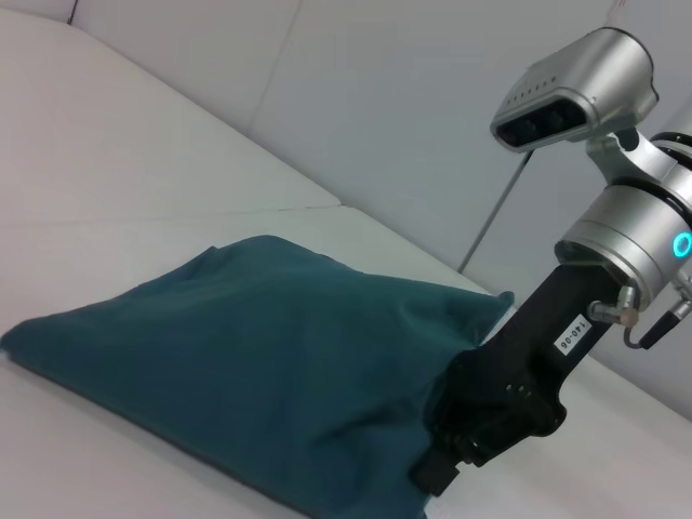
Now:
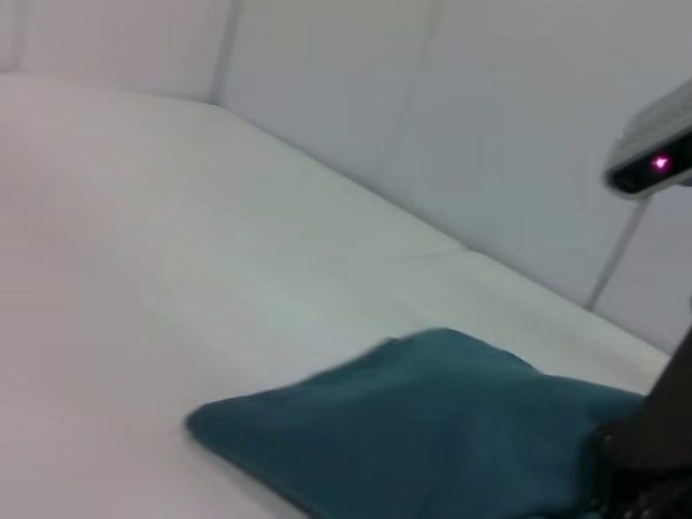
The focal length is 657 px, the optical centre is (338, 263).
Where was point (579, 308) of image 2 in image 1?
[449, 269]
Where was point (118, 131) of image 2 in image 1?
out of view
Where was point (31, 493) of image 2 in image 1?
out of view
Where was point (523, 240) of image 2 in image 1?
[401, 199]
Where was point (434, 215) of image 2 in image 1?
[311, 168]
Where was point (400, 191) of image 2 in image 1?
[277, 140]
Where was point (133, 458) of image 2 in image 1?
out of view
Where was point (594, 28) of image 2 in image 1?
out of view
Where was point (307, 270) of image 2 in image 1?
[158, 224]
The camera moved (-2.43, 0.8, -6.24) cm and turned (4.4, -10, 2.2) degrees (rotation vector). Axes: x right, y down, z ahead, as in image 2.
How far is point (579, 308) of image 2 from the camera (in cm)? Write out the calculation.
Match in image 1: (449, 269)
Lens distortion: small
With the camera's turn undone = (449, 269) rotated by (-4.4, 10, -2.2) degrees = (574, 314)
Disparity in y = 314 - 308 = 6 px, too small to triangulate
Depth by eye ≈ 87.4 cm
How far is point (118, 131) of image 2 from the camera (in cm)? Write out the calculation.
Match in image 1: out of view, so can't triangulate
Depth by eye ≈ 88.3 cm
